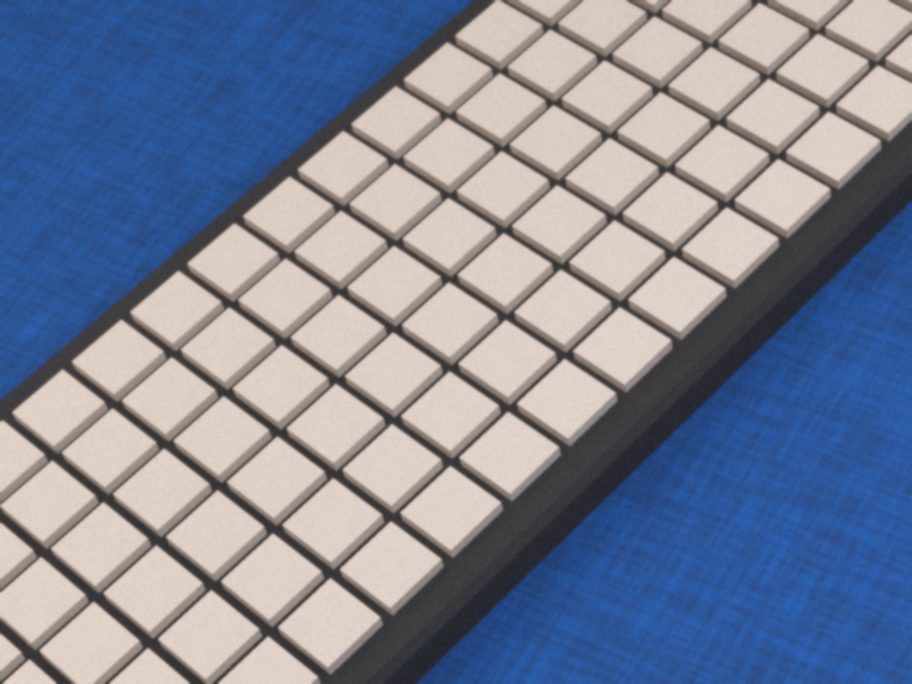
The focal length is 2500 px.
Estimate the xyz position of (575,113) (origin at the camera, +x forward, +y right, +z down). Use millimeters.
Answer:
(627, 30, -57)

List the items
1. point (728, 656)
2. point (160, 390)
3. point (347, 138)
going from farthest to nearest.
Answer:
point (347, 138) → point (160, 390) → point (728, 656)

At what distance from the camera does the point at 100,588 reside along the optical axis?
56.0 centimetres

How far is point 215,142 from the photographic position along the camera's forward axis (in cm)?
66.1

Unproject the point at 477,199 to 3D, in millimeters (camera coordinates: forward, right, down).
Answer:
(610, 5, -35)

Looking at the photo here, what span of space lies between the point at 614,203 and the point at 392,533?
10.4 cm

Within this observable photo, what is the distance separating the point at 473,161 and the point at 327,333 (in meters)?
0.061

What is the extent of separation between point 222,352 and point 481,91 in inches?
3.87

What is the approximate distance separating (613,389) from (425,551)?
2.36 inches

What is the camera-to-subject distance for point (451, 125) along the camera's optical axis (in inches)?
24.68

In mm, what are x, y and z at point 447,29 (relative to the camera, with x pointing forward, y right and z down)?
(653, -2, -82)

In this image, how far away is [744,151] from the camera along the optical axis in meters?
0.605

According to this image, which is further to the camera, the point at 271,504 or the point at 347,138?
the point at 347,138

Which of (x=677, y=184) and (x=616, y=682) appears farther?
(x=677, y=184)

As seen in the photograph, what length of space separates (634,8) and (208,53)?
12.1cm

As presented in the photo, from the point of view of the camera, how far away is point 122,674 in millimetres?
542

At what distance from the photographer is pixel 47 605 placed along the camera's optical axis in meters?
0.557

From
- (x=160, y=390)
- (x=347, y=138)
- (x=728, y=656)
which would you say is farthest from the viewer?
(x=347, y=138)

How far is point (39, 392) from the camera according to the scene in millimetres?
596

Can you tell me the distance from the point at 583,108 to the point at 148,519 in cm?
15.2

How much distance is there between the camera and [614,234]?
596 mm

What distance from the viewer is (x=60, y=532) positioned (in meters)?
0.571
